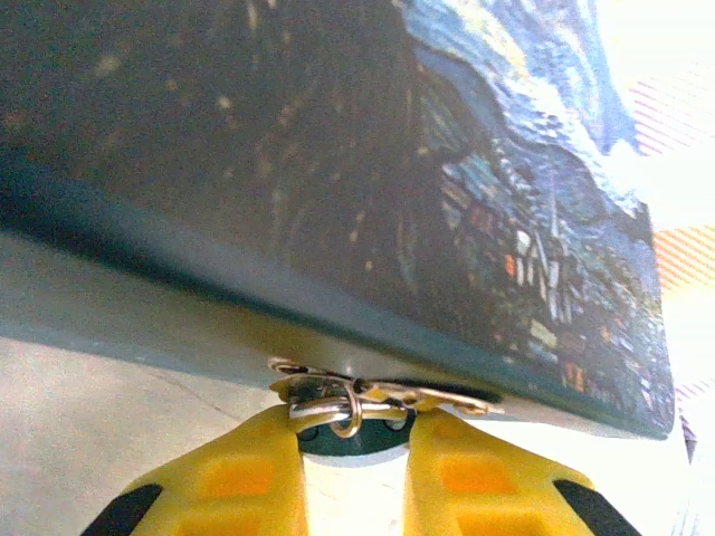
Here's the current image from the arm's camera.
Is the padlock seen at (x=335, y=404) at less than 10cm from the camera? yes
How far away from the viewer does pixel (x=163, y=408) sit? 10cm
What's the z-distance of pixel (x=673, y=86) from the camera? 48cm
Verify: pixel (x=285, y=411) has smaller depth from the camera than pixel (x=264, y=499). no
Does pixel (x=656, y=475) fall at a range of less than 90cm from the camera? yes
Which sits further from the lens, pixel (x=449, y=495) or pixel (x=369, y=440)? pixel (x=369, y=440)
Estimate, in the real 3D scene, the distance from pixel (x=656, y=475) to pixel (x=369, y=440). 44cm
